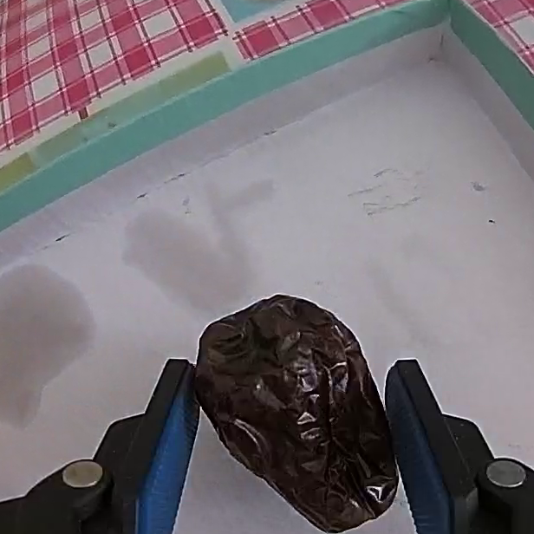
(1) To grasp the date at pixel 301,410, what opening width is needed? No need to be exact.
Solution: 0.03 metres
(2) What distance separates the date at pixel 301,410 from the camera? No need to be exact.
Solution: 0.10 metres
